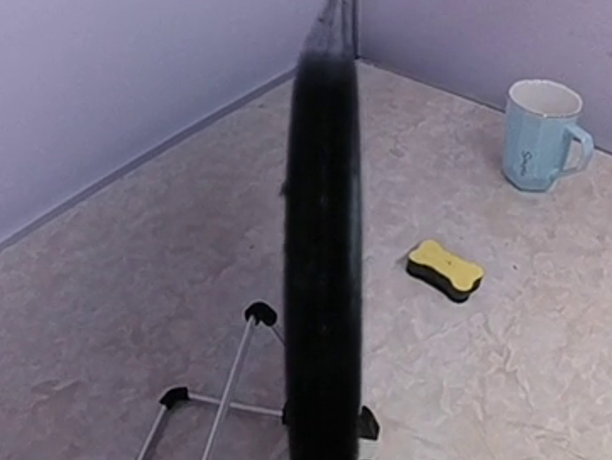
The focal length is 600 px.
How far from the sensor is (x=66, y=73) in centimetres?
63.3

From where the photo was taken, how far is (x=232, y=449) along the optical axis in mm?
442

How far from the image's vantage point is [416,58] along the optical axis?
37.08 inches

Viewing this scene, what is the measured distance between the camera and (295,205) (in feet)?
0.16

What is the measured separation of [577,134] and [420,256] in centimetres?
21.2

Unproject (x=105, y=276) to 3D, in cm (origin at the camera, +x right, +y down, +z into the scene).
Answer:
(-20.3, 4.9, 58.5)

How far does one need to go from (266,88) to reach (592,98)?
48.3 cm

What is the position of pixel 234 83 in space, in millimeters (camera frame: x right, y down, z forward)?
(-105, -213, 850)

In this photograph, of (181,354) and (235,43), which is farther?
(235,43)

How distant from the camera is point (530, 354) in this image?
0.49 meters

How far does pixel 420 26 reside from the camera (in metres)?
0.90

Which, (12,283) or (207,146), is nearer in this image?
(12,283)

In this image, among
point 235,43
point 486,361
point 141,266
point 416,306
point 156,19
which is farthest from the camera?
point 235,43

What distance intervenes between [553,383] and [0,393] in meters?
0.48

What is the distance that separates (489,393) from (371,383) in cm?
9.9

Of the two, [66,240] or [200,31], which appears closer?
[66,240]

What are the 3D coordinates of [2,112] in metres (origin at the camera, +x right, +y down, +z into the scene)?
(-0.333, -0.124, 0.589)

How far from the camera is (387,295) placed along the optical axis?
555mm

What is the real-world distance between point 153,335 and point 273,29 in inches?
20.80

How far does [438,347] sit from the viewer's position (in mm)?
507

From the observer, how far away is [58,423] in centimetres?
45.6

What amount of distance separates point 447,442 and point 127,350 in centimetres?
28.5

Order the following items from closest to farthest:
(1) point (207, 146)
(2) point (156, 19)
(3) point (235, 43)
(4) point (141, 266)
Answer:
(4) point (141, 266), (2) point (156, 19), (1) point (207, 146), (3) point (235, 43)
